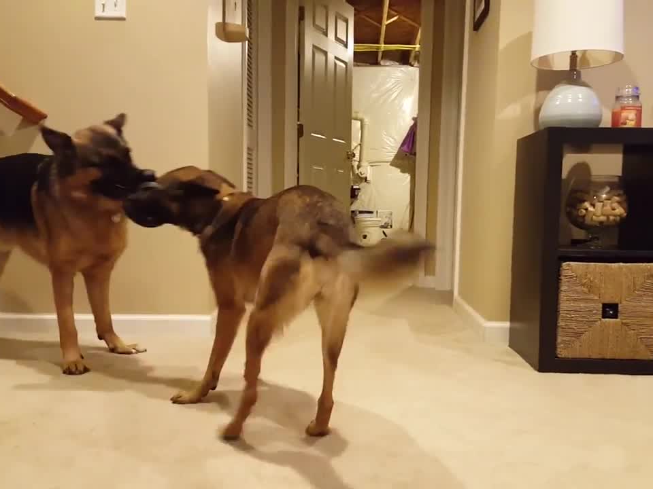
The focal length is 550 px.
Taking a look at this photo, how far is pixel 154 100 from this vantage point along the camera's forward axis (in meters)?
2.15

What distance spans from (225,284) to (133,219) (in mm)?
259

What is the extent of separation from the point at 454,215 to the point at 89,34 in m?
2.19

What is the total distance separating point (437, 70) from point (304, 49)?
0.91 metres

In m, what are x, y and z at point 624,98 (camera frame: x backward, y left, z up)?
(-1.95, -1.08, 0.53)

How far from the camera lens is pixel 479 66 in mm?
2459

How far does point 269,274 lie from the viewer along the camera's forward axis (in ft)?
3.61

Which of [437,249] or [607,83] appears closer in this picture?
[437,249]

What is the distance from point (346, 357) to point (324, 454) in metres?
0.80

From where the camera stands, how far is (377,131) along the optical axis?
22.5 ft

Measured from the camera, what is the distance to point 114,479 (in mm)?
1051

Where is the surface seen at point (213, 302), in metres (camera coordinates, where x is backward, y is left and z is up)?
(-2.26, 0.46, -0.24)

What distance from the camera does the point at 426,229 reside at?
12.4 ft

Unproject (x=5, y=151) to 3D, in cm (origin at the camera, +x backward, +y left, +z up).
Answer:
(-220, 127, 37)

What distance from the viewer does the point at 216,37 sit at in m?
2.25

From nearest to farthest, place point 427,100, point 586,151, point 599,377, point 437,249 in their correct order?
1. point 437,249
2. point 599,377
3. point 586,151
4. point 427,100

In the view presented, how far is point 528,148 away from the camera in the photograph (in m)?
1.96

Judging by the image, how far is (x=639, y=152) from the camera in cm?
194

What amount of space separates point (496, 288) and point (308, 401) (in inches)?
41.1

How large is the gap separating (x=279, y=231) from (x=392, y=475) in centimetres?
53

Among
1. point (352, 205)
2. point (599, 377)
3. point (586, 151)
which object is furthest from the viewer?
point (352, 205)

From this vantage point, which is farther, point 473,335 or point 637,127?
point 473,335

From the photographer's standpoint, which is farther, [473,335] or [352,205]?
[352,205]
